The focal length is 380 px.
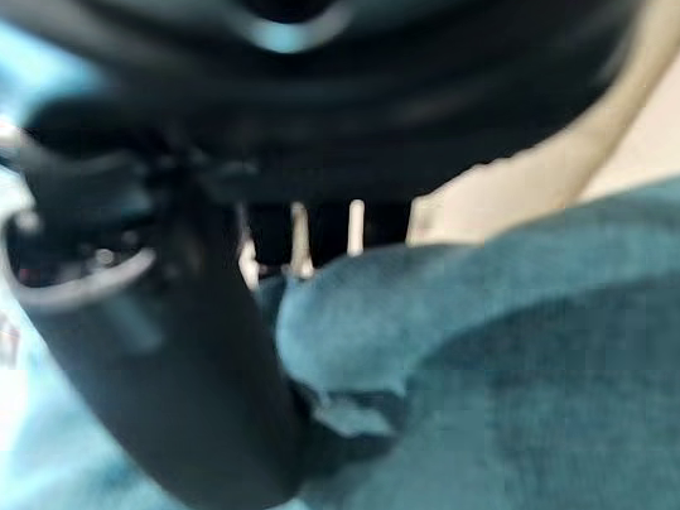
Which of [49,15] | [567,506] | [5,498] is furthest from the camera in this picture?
[5,498]

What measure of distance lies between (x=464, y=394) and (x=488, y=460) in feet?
0.043

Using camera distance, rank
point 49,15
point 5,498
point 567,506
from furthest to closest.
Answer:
point 5,498 > point 567,506 > point 49,15

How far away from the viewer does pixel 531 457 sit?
0.241ft

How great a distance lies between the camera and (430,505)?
0.076m

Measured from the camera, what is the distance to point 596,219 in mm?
76

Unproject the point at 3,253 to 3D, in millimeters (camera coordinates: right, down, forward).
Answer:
(-51, 0, 55)

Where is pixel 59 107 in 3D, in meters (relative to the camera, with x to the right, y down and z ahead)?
(-0.036, -0.019, 0.049)

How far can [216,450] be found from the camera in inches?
2.87

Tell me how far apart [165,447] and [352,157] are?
6.4 cm

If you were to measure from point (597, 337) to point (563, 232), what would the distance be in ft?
0.070

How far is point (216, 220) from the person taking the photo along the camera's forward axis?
6.4 centimetres

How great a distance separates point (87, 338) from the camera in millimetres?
56

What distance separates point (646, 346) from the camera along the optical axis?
7.2 centimetres

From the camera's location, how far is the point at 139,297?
2.17 inches

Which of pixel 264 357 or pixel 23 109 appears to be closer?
pixel 23 109

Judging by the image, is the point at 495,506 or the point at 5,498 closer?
the point at 495,506

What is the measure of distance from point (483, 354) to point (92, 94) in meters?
0.081

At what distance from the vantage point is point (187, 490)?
77 millimetres

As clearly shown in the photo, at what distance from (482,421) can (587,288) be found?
3.3 centimetres

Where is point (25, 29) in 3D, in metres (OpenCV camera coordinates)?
(-0.035, -0.025, 0.043)

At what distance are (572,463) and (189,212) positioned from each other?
0.269 feet
